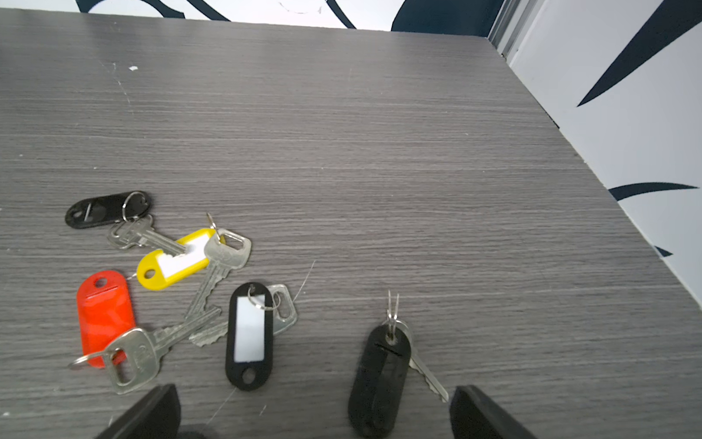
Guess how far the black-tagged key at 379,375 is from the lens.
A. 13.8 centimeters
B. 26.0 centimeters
A. 13.8 centimeters
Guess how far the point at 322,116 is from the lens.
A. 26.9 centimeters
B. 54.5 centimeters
A. 26.9 centimeters
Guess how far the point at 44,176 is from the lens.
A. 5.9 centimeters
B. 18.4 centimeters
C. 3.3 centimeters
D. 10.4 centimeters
B. 18.4 centimeters
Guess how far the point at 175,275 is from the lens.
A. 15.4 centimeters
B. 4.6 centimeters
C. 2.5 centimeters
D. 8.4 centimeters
A. 15.4 centimeters
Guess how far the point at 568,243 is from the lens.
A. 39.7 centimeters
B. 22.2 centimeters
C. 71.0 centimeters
B. 22.2 centimeters
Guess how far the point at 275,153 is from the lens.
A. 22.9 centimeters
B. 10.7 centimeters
A. 22.9 centimeters
